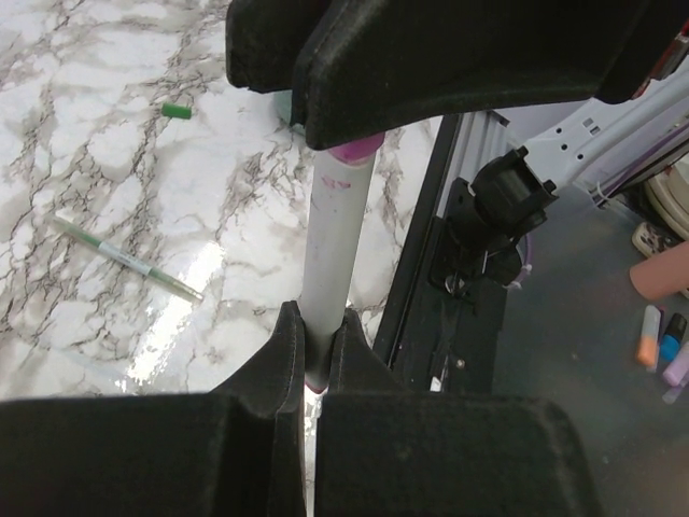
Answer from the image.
What's the 3D distance pixel (607, 435) to pixel (364, 351)? Answer in a sentence. The vector from pixel (607, 435) to pixel (364, 351) has a length of 56.7 cm.
What's the 3D distance pixel (109, 247) to pixel (193, 364)? Answer in a sentence. The vector from pixel (109, 247) to pixel (193, 364) has a length of 13.0 cm.
What's the 3D distance pixel (652, 192) to pixel (182, 22)? Answer in a sentence. The vector from pixel (652, 192) to pixel (182, 22) has a length of 84.8 cm.
What's the range from the camera to pixel (607, 435)? Tell me briefly. Pixel (607, 435) lies at roughly 52.3 cm from the camera.
Is it more than 180 cm from the camera to pixel (587, 181)? nope
So how far away from us is pixel (109, 247) in this picture? Tell me briefly. The distance from the camera to pixel (109, 247) is 37.5 cm.
Depth reading at pixel (182, 22)? Tell me briefly. The camera depth at pixel (182, 22) is 55.5 cm.
How far is pixel (652, 192) from me, looking through this camera? Answer in a sentence. The distance between the camera and pixel (652, 192) comes out to 78.5 cm.
